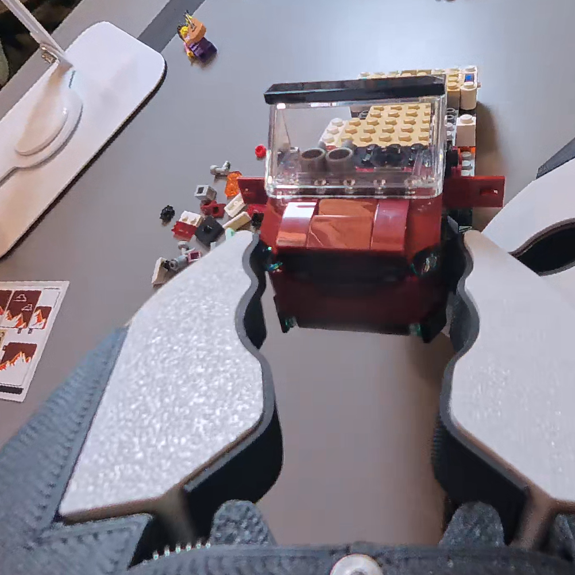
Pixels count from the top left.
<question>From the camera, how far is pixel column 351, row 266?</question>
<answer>about 116 mm</answer>
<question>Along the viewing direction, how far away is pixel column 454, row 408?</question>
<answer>about 72 mm</answer>
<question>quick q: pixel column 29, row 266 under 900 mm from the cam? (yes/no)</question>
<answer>yes</answer>
